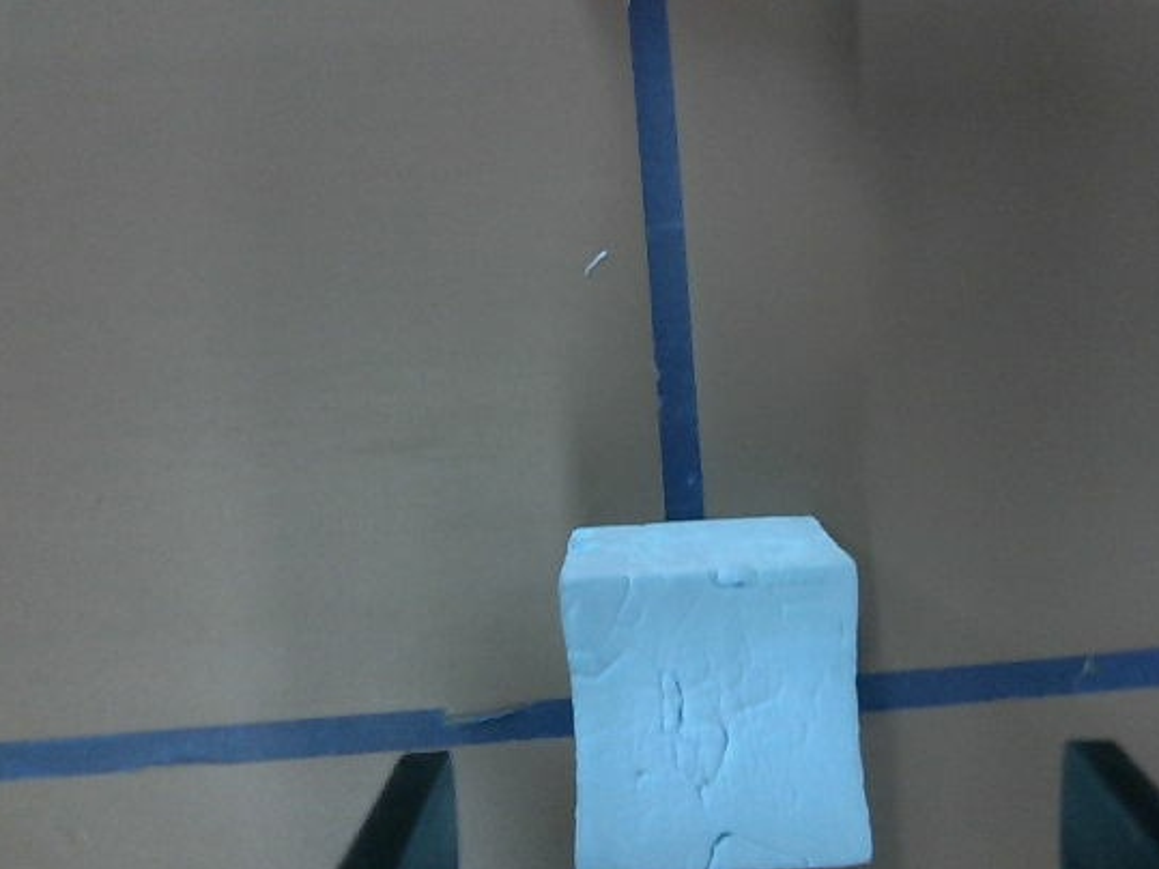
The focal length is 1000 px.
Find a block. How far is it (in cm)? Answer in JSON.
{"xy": [708, 631], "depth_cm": 19.3}
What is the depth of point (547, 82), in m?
0.245
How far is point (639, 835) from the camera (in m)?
0.194
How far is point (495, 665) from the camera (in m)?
0.252
